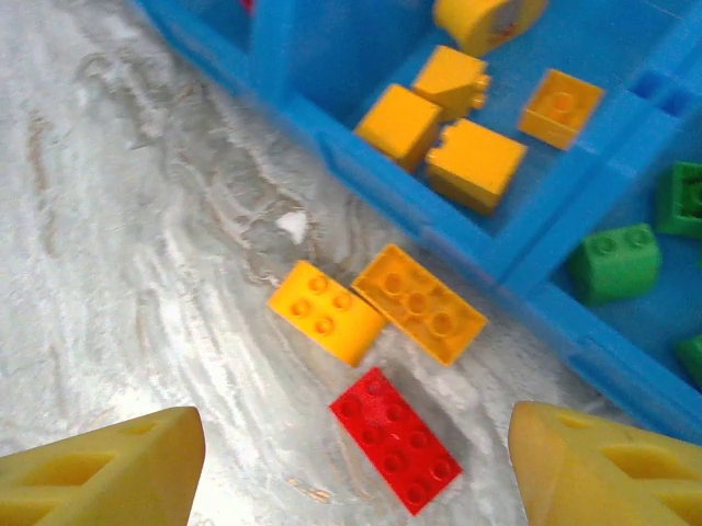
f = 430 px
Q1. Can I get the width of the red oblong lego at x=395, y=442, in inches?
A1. Somewhere near 1.2in.

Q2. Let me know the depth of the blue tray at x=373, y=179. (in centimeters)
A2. 20.9cm or so.

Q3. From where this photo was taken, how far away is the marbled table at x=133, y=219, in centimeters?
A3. About 28.1cm.

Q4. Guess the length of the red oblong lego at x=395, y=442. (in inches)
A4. My estimate is 2.5in.

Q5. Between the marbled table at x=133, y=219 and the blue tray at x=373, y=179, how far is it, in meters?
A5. Best guess: 0.171m.

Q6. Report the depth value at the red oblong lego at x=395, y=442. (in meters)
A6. Around 0.203m.

